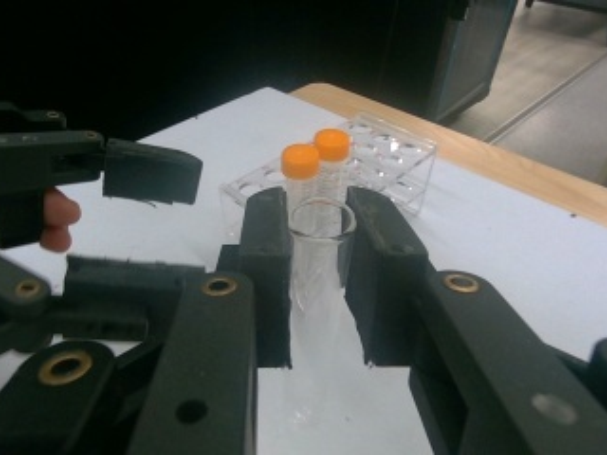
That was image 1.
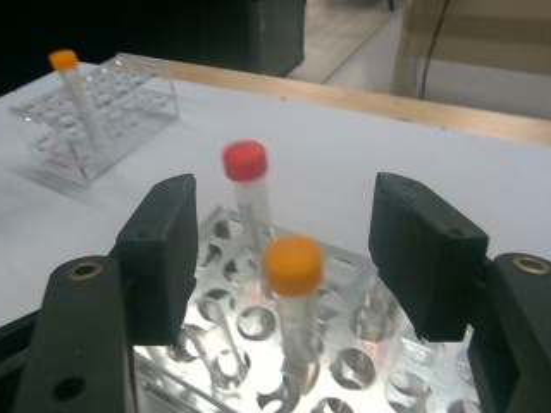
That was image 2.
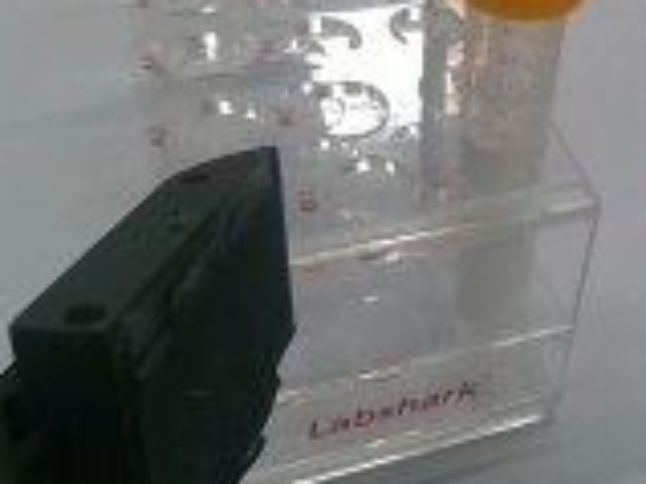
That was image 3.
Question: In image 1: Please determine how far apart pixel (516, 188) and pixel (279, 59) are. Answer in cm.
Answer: Approximately 111.7 centimetres.

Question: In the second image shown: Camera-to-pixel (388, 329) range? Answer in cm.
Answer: Approximately 17.1 centimetres.

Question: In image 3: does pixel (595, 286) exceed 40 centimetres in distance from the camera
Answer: No.

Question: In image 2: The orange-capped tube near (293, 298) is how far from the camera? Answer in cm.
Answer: Approximately 13.4 centimetres.

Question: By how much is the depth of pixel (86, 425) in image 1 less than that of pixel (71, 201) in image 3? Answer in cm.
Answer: 22.4 centimetres.

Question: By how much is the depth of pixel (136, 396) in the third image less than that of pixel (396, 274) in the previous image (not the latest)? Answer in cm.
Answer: 2.5 centimetres.

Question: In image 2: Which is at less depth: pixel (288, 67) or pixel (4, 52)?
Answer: Pixel (4, 52).

